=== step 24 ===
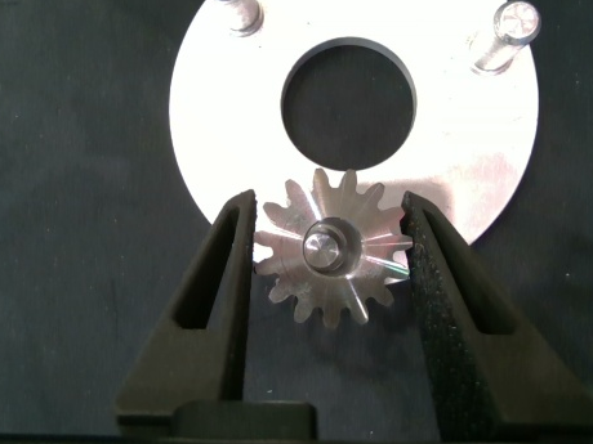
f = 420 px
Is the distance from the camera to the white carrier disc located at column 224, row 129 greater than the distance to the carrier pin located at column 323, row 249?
Yep
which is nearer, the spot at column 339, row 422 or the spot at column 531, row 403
The spot at column 531, row 403
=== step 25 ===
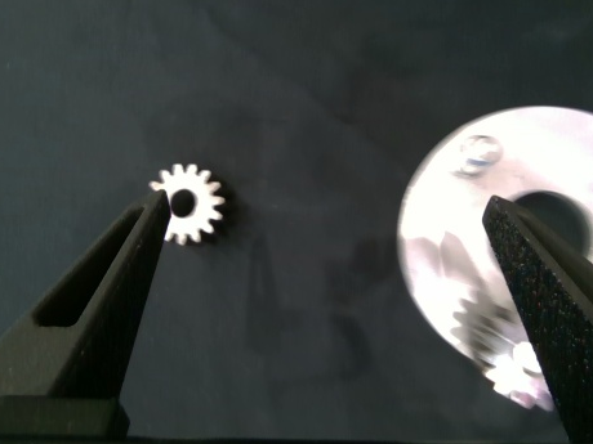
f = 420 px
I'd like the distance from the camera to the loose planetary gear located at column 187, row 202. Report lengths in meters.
Around 0.216 m
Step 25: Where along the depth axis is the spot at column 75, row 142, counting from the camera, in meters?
Around 0.248 m
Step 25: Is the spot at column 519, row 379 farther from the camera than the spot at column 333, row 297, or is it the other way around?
The spot at column 333, row 297
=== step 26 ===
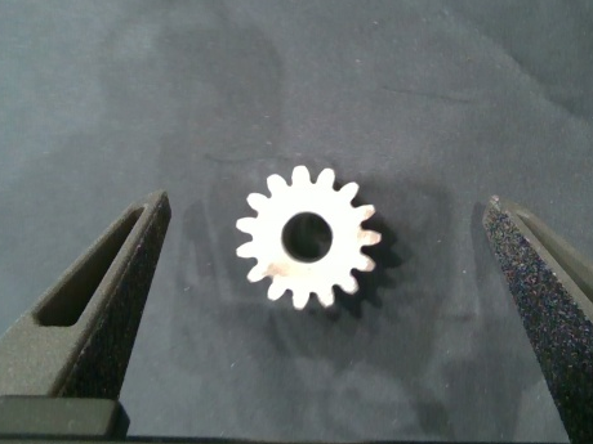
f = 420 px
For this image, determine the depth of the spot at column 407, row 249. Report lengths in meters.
Around 0.144 m
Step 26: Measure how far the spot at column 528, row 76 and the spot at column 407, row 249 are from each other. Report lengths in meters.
Around 0.071 m
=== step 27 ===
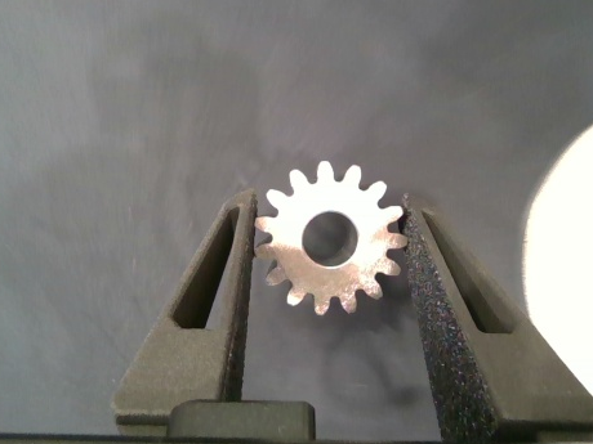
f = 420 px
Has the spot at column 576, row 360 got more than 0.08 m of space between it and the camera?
Yep
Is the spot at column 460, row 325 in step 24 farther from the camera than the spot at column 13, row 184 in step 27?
Nope
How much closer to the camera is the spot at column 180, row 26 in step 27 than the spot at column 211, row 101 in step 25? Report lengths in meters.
0.063 m
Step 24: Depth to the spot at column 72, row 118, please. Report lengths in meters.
Around 0.170 m
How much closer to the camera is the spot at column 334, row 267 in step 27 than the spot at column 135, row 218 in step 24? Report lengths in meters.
0.048 m
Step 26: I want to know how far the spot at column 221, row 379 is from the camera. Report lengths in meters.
Around 0.151 m
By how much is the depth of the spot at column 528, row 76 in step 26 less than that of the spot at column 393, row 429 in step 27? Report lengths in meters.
0.028 m
